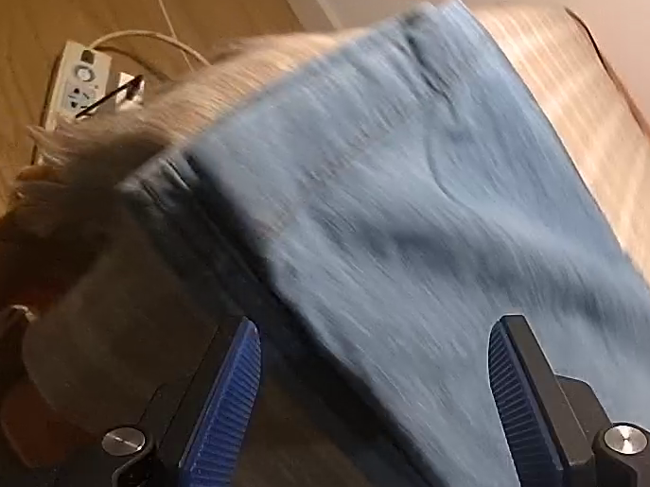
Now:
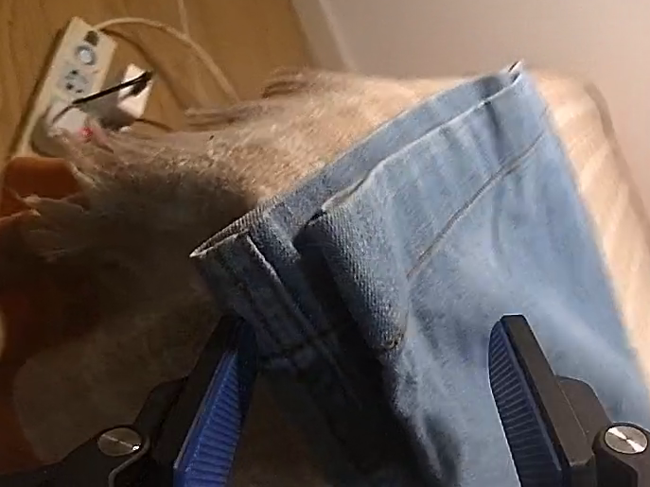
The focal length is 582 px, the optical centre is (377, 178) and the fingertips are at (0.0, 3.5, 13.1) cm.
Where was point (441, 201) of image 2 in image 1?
[348, 124]
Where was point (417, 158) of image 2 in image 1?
[319, 90]
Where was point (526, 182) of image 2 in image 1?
[461, 100]
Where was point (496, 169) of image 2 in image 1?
[423, 92]
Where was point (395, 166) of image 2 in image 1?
[289, 100]
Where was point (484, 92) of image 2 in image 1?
[407, 27]
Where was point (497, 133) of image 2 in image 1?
[420, 60]
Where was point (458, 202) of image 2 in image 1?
[372, 125]
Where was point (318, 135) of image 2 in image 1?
[229, 87]
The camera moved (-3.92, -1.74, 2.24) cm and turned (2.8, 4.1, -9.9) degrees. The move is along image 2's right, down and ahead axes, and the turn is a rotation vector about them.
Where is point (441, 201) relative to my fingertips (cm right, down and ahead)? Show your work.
In image 1: (348, 124)
Lens distortion: small
With the camera's turn undone = (348, 124) rotated by (-2.8, -4.1, 9.9) degrees = (314, 144)
Parallax in x = 314 - 441 = -127 px
Pixels from centre = 314 - 377 = -63 px
Depth = (focal length * move right - pixels from centre * move ahead) / parallax = (582 * (-3.92) - (-63) * 2.24) / (-127) = (-2281.44 - (-141.12)) / (-127) = -2140.32 / (-127) = 16.9 cm
Right of the camera = (x - centre x) * depth / focal length = (441 - 377) * 16.9 / 582 = 1.9 cm
Down from the camera = (y - centre y) * depth / focal length = (201 - 178) * 16.9 / 582 = 0.7 cm
From the fingertips = (right, down, depth) - fingertips = (1.9, 0.7, 16.9) - (0.0, 3.5, 13.1) = (1.9, -2.8, 3.8) cm
Would closing now pinch that exact spot? no
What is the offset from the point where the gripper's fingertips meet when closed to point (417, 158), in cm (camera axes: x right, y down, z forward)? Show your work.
In image 1: (319, 90)
Lens distortion: small
With the camera's turn undone = (319, 90) rotated by (-2.8, -4.1, 9.9) degrees = (291, 106)
Parallax in x = 291 - 417 = -126 px
Pixels from centre = 291 - 377 = -86 px
Depth = (focal length * move right - pixels from centre * move ahead) / parallax = (582 * (-3.92) - (-86) * 2.24) / (-126) = (-2281.44 - (-192.64)) / (-126) = -2088.8 / (-126) = 16.6 cm
Right of the camera = (x - centre x) * depth / focal length = (417 - 377) * 16.6 / 582 = 1.1 cm
Down from the camera = (y - centre y) * depth / focal length = (158 - 178) * 16.6 / 582 = -0.6 cm
From the fingertips = (right, down, depth) - fingertips = (1.1, -0.6, 16.6) - (0.0, 3.5, 13.1) = (1.1, -4.1, 3.5) cm
Would closing now pinch that exact spot? no
